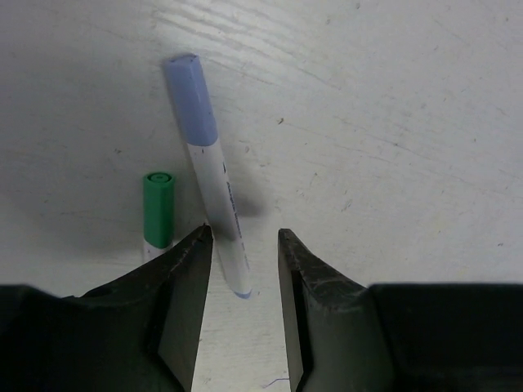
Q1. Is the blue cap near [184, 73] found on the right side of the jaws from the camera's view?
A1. no

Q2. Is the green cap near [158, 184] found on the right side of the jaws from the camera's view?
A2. no

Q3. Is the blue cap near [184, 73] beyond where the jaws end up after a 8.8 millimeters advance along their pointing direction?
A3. yes

